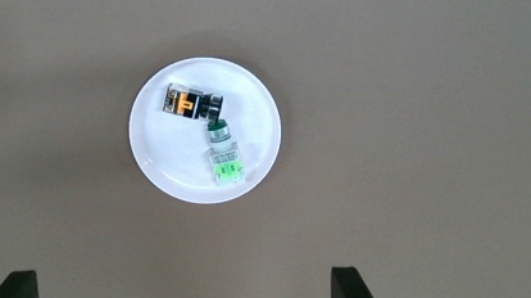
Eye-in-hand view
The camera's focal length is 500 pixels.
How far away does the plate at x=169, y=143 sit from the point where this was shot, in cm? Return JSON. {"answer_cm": 61.9}
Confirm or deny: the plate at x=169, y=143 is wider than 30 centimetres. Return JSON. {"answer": false}
